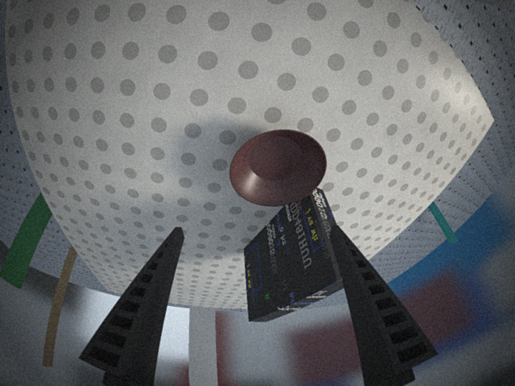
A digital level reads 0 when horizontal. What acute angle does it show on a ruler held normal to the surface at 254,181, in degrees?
44
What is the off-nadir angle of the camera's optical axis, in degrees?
45
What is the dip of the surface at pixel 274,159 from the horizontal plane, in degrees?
0
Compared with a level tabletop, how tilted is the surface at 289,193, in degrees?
51
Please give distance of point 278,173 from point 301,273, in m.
0.115
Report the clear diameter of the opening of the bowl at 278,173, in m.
0.096
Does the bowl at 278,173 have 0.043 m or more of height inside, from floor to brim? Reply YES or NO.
NO.
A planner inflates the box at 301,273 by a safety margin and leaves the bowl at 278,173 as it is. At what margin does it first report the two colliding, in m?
0.009
